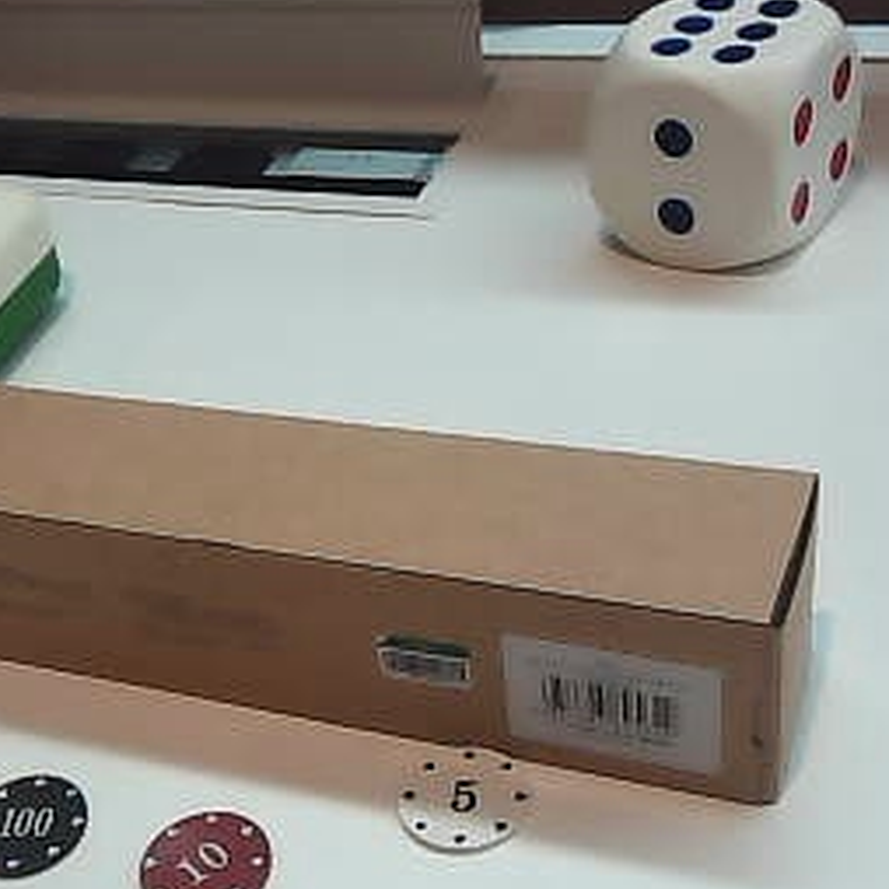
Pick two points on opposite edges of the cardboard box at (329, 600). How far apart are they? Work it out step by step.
True size ≈ 9.0 cm
Endpoints: (317, 718), (349, 426)
Apparent size = √((349 − 317)² + (718 − 426)²) = 294 px
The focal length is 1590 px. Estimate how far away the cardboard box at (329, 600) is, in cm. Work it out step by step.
Depth = focal length × true size ÷ apparent size = 1590 × 9.0 ÷ 294 = 48.7 cm
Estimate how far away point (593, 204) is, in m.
0.69
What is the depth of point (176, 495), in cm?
48.0
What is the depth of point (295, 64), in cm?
80.4
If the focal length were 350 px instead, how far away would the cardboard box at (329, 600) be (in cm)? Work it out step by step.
Depth = focal length × true size ÷ apparent size = 350 × 9.0 ÷ 294 = 10.7 cm
